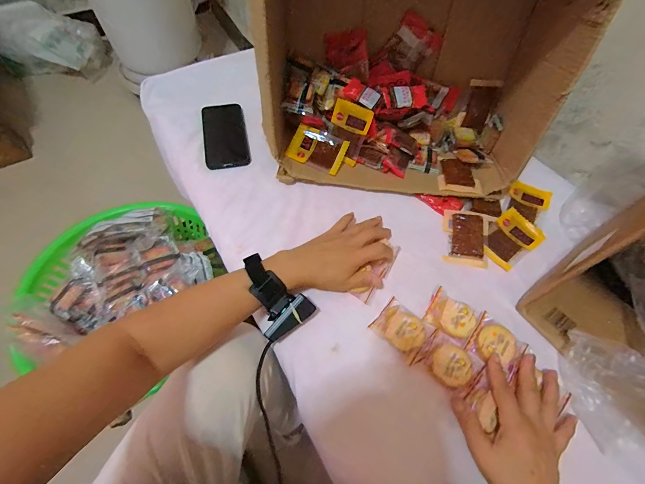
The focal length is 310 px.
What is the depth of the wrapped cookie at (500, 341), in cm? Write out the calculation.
Edges: (477, 324), (524, 352)
Real size ≈ 7.1 cm
Size in pixels = sqrt((524 - 477)^2 + (352 - 324)^2) = 55 px
Depth = focal length * real size / size in pixels = 310 * 7.1 / 55 = 40.0 cm
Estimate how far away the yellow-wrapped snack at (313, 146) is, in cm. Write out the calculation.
Edges: (290, 140), (343, 161)
Real size ≈ 9.8 cm
Size in pixels = sqrt((343 - 290)^2 + (161 - 140)^2) = 57 px
Depth = focal length * real size / size in pixels = 310 * 9.8 / 57 = 53.3 cm
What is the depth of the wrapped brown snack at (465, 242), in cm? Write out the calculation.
Edges: (469, 211), (469, 266)
Real size ≈ 8.5 cm
Size in pixels = 266 - 211 = 55 px
Depth = focal length * real size / size in pixels = 310 * 8.5 / 55 = 47.9 cm
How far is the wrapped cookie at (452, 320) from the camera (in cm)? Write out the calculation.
Edges: (431, 299), (475, 329)
Real size ≈ 7.3 cm
Size in pixels = sqrt((475 - 431)^2 + (329 - 299)^2) = 53 px
Depth = focal length * real size / size in pixels = 310 * 7.3 / 53 = 42.7 cm
